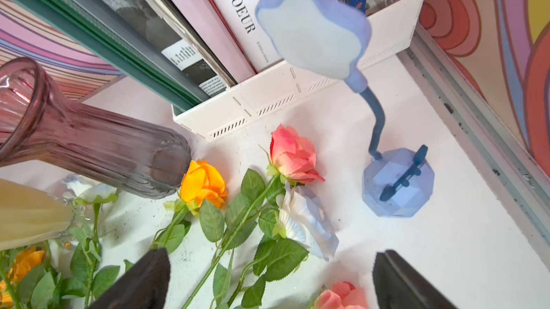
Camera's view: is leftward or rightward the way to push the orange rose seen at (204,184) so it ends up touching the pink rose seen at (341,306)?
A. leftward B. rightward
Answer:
B.
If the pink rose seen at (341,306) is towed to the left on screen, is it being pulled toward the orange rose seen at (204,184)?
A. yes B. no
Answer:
A.
